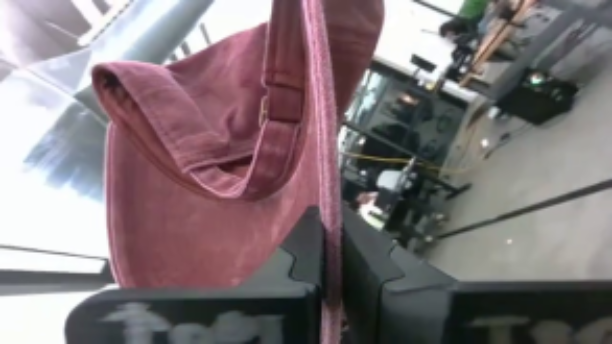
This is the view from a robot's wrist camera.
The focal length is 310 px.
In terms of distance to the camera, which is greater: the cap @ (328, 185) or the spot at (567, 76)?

The spot at (567, 76)

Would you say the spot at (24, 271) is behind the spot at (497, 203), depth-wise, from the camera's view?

No

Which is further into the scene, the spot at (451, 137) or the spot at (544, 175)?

The spot at (451, 137)

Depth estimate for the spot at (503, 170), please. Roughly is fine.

Approx. 314 centimeters

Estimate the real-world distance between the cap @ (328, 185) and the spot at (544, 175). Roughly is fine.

Approx. 305 centimeters

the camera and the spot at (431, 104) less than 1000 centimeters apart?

Yes

